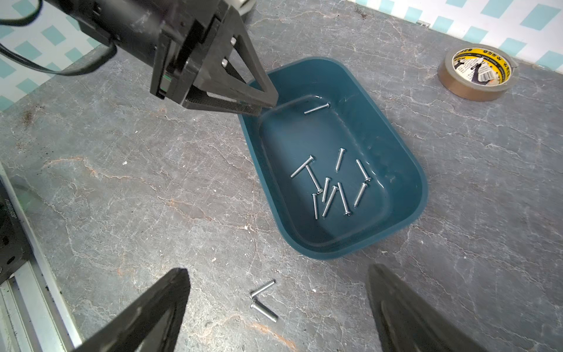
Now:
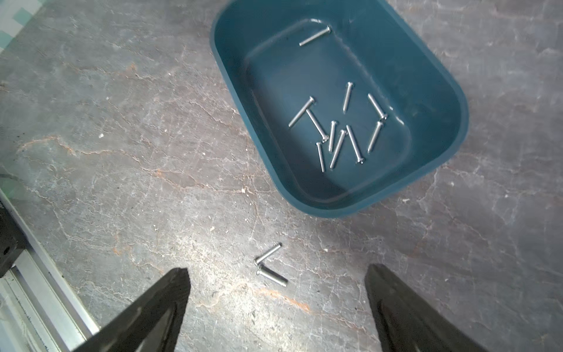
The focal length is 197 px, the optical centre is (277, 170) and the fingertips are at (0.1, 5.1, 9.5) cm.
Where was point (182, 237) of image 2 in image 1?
[185, 265]
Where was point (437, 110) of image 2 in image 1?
[408, 179]
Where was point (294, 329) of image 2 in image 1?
out of view
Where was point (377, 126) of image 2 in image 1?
[362, 186]
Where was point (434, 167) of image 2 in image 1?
[406, 225]
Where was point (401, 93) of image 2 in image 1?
[382, 162]
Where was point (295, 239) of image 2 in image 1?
[288, 278]
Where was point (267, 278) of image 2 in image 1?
[259, 312]
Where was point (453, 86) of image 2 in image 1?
[415, 163]
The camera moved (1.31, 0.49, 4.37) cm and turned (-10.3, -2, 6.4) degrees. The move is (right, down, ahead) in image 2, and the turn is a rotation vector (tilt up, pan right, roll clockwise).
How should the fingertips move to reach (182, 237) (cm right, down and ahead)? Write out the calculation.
Same point in image 1: (185, 265)
Lens distortion: small, but non-square pixels can throw off triangulation
Depth ≈ 23.7 cm
Right of the camera ≈ -11.4 cm
Down from the camera ≈ 7.5 cm
Offset = (right, down, depth) - fingertips = (-11.4, 7.5, 23.7) - (0.1, 5.1, 9.5) = (-11.5, 2.4, 14.2) cm
If I closed now, would that point be between the fingertips? no
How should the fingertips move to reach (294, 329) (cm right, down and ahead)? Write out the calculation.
Same point in image 1: out of view, so can't triangulate
Depth ≈ 19.6 cm
Right of the camera ≈ 1.7 cm
Down from the camera ≈ 14.8 cm
Offset = (right, down, depth) - fingertips = (1.7, 14.8, 19.6) - (0.1, 5.1, 9.5) = (1.6, 9.7, 10.1) cm
If I closed now, would that point be between the fingertips? no
